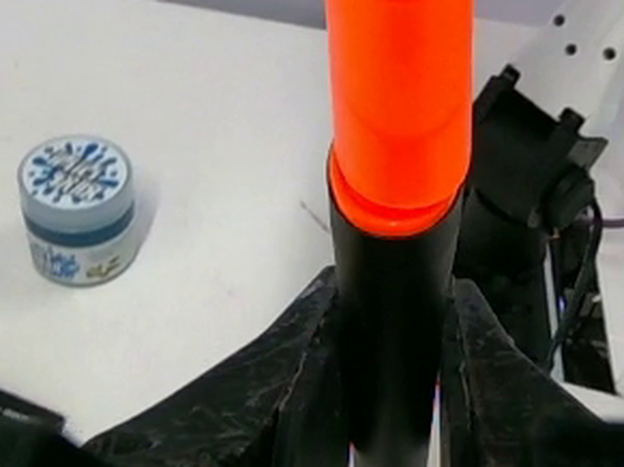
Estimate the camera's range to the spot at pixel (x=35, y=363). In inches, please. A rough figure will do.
20 inches

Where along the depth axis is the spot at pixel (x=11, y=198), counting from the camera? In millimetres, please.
589 millimetres

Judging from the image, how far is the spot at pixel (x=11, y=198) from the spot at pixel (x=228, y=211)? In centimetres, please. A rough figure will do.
14 centimetres

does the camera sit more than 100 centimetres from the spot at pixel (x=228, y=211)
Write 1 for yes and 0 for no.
0

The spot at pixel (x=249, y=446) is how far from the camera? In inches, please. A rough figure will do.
3 inches

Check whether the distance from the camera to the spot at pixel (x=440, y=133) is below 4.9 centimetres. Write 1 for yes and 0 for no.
0

